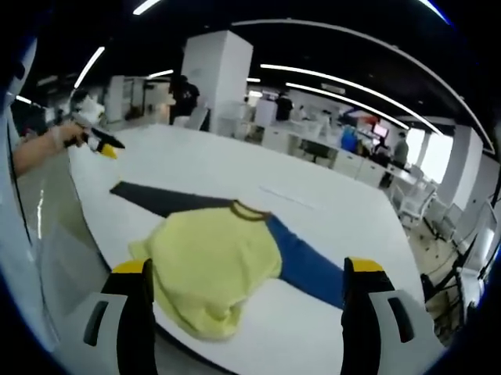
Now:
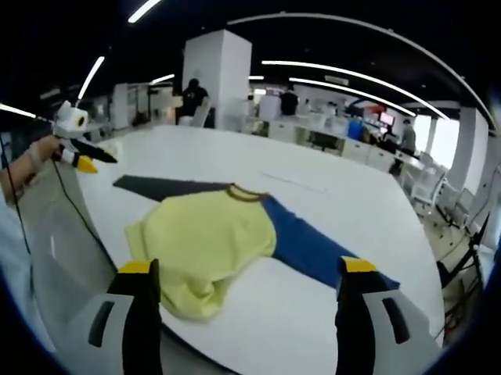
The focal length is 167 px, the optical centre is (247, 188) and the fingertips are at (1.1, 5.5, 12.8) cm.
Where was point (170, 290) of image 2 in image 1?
[188, 314]
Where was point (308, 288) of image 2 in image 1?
[313, 309]
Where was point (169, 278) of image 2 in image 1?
[186, 303]
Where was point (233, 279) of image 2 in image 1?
[246, 301]
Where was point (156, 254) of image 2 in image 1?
[167, 276]
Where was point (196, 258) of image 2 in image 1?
[209, 281]
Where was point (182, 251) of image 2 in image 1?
[193, 274]
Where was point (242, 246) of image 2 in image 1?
[251, 269]
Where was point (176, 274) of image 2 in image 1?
[193, 299]
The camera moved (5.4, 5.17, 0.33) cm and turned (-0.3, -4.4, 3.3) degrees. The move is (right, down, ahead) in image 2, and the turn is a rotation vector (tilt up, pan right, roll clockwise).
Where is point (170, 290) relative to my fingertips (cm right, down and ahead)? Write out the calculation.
Same point in image 1: (188, 314)
Lens distortion: too large to triangulate
Depth by eye ~ 20.4 cm
Right of the camera ~ -12.1 cm
Down from the camera ~ 16.0 cm
From the fingertips = (right, down, depth) - fingertips = (-12.1, 16.0, 20.4) - (1.1, 5.5, 12.8) = (-13.2, 10.5, 7.6) cm
Between the fingers? no
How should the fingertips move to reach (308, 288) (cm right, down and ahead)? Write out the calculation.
Same point in image 1: (313, 309)
Lens distortion: too large to triangulate
Depth by eye ~ 24.4 cm
Right of the camera ~ 10.9 cm
Down from the camera ~ 18.1 cm
From the fingertips = (right, down, depth) - fingertips = (10.9, 18.1, 24.4) - (1.1, 5.5, 12.8) = (9.8, 12.6, 11.6) cm
Between the fingers? no
